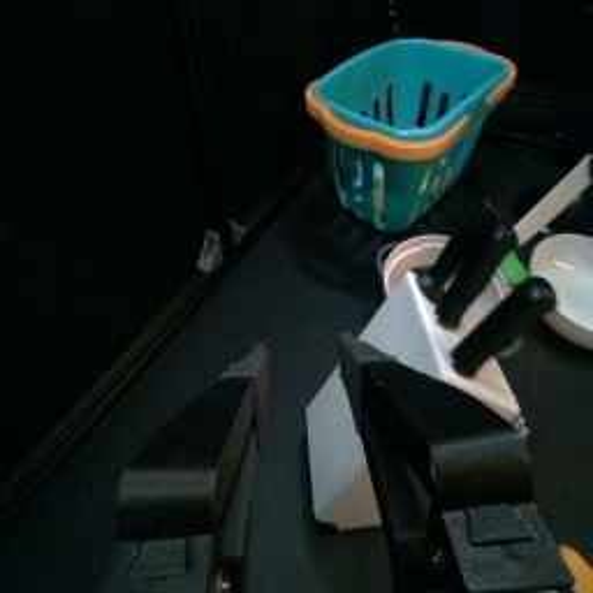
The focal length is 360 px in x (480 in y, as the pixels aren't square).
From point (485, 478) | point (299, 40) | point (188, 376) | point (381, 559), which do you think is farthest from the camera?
point (299, 40)

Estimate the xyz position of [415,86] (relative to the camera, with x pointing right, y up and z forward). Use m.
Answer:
(0.185, 0.250, 0.566)

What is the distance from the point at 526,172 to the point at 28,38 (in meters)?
0.63

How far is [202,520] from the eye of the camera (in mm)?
69

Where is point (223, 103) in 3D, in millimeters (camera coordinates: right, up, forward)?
(-86, 171, 419)

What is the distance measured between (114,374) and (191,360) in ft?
0.25

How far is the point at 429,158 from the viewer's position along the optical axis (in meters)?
0.39

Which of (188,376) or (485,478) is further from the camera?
(188,376)

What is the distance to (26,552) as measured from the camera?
11.61 inches

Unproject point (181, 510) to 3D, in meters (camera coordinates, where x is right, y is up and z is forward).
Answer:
(-0.022, -0.030, 0.069)

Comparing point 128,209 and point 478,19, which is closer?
point 128,209

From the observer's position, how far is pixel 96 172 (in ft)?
1.04

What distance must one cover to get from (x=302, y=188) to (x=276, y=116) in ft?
0.32

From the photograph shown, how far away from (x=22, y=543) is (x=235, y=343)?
0.22 metres

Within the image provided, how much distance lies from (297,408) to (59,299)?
227 millimetres

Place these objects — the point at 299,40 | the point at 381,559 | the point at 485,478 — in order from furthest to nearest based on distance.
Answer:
1. the point at 299,40
2. the point at 381,559
3. the point at 485,478

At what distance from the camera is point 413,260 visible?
402 mm

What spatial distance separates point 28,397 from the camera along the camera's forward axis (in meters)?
0.31

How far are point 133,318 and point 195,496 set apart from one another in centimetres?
35.2

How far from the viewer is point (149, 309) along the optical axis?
40.0cm

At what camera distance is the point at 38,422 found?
1.066 ft

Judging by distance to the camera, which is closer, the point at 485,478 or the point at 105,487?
the point at 485,478

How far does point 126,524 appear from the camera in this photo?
6.8 cm
